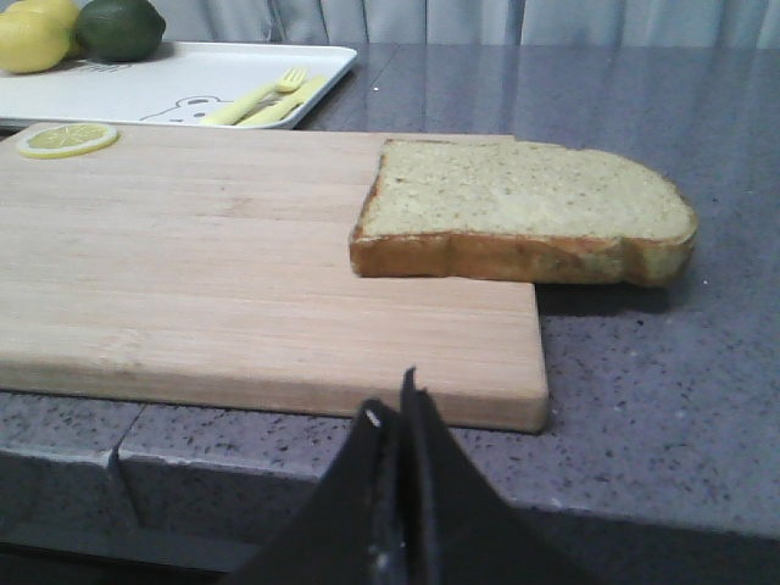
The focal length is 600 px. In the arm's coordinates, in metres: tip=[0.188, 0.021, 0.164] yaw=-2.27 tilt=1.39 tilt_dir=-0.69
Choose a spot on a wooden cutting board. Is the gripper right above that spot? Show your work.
Wooden cutting board: pixel (207, 268)
Where the gripper would land: below the picture
Gap right in the picture ≈ -0.080 m
Gap up in the picture ≈ 0.135 m
Picture right, in the arm's axes = (cos(yaw), sin(yaw)) = (cos(-2.27), sin(-2.27)) = (-0.644, -0.765)
Picture up, in the arm's axes = (-sin(yaw), cos(yaw)) = (0.765, -0.644)
Move = gap right × picture right + gap up × picture up = -0.080 × (-0.644, -0.765) + 0.135 × (0.765, -0.644) = (0.155, -0.026) m
Target = tip + move = (0.188, 0.021) + (0.155, -0.026) = (0.343, -0.005) m
Distance to move = √(0.155² + (-0.026)²) = 0.157 m
Lined up (within 0.02 m)? 0.157 ≥ 0.02, so no
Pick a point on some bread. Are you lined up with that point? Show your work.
Bread: pixel (525, 207)
Where the gripper would land: below the picture
Gap right in the picture ≈ 0.056 m
Gap up in the picture ≈ 0.157 m
Picture right, in the arm's axes = (cos(yaw), sin(yaw)) = (cos(-2.27), sin(-2.27)) = (-0.644, -0.765)
Picture up, in the arm's axes = (-sin(yaw), cos(yaw)) = (0.765, -0.644)
Move = gap right × picture right + gap up × picture up = 0.056 × (-0.644, -0.765) + 0.157 × (0.765, -0.644) = (0.084, -0.144) m
Target = tip + move = (0.188, 0.021) + (0.084, -0.144) = (0.272, -0.123) m
Distance to move = √(0.084² + (-0.144)²) = 0.167 m
Lined up (within 0.02 m)? 0.167 ≥ 0.02, so no
